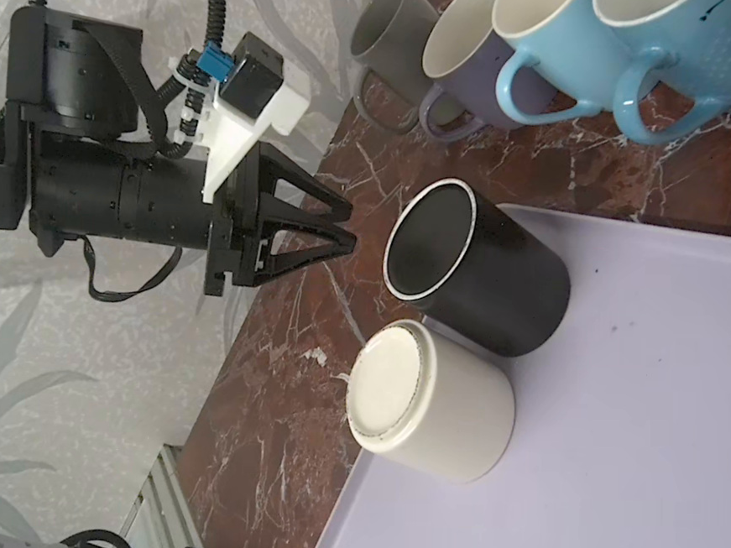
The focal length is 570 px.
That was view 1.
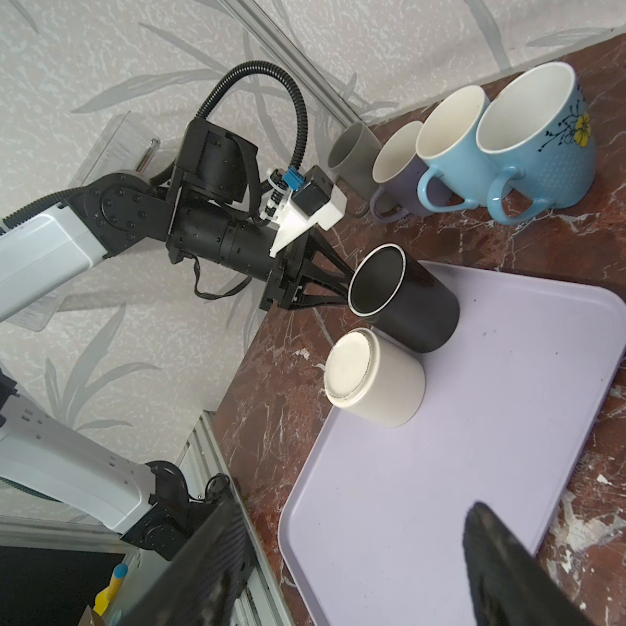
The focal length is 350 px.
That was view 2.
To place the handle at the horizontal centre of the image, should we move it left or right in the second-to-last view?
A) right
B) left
B) left
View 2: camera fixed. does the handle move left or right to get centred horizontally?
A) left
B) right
A) left
